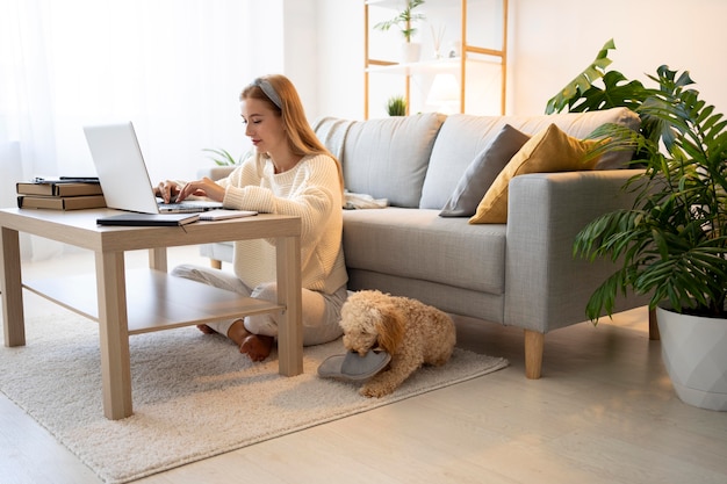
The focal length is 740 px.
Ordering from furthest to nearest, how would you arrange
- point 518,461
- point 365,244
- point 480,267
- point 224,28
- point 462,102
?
1. point 224,28
2. point 462,102
3. point 365,244
4. point 480,267
5. point 518,461

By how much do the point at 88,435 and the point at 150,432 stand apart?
13 cm

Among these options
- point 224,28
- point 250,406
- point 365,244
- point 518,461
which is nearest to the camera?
point 518,461

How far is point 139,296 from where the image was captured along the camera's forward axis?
2156 mm

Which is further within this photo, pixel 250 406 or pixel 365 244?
pixel 365 244

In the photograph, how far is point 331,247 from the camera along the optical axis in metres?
2.40

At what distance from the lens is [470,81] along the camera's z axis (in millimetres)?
4426

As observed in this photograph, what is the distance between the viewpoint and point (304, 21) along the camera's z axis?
17.9ft

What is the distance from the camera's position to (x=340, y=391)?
194 cm

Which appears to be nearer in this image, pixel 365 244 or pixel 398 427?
pixel 398 427

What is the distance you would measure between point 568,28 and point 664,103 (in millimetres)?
2056

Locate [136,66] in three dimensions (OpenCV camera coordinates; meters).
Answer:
(-1.45, -1.12, 4.76)

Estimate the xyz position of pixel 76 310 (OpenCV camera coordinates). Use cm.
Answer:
(-74, 18, 192)

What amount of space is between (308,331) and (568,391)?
2.61ft

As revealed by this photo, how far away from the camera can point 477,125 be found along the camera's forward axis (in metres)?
2.95

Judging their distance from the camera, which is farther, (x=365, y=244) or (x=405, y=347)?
(x=365, y=244)

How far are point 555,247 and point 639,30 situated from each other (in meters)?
2.08

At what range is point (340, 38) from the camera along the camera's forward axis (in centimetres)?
533

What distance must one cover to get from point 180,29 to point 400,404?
3.83 metres

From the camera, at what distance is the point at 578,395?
1968 millimetres

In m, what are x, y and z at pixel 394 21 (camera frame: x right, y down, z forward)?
(0.18, -1.32, 4.44)

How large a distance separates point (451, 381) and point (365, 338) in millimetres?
311

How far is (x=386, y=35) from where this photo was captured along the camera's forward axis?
5000 mm
